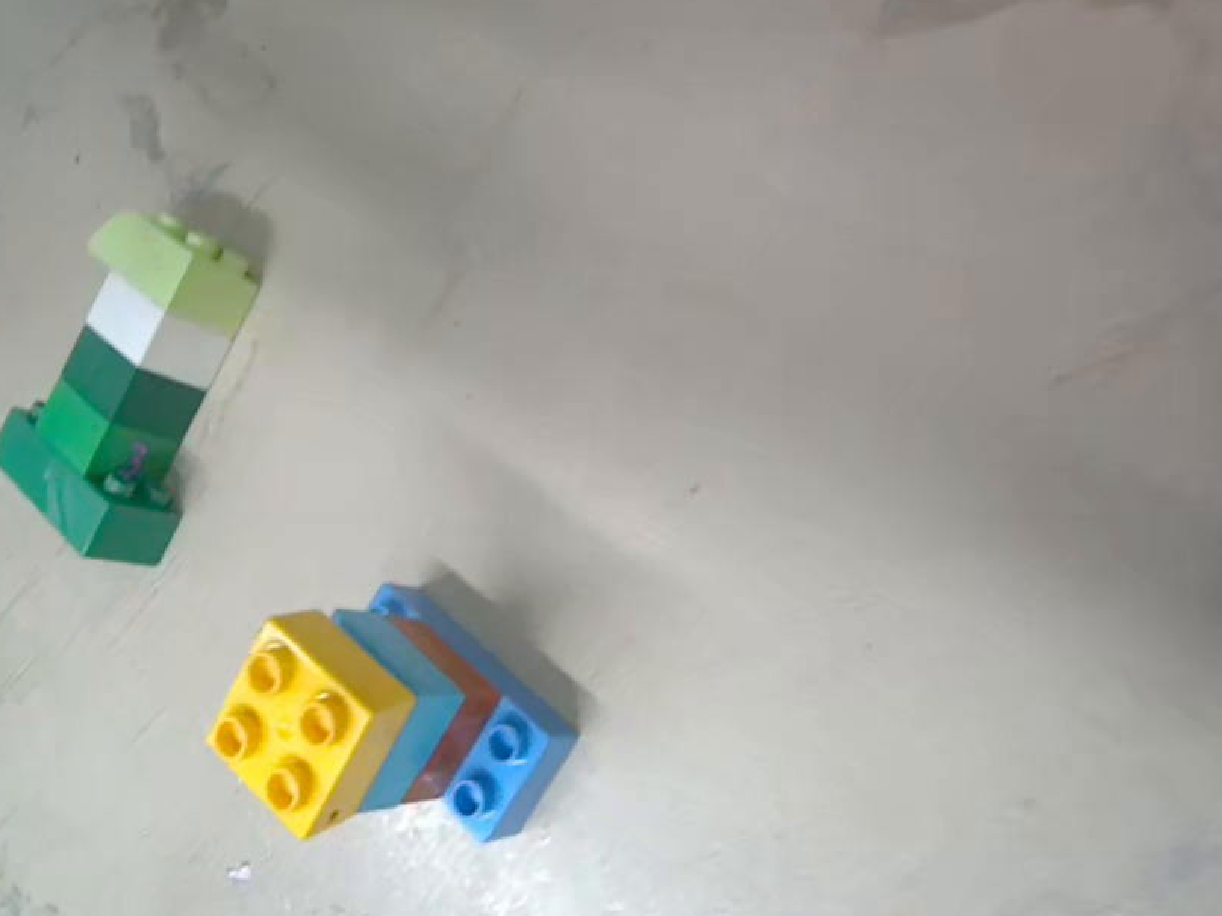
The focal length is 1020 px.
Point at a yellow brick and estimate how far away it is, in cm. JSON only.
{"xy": [314, 710], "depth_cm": 21.5}
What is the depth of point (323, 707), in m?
0.212
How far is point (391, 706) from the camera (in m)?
0.217
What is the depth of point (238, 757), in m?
0.217
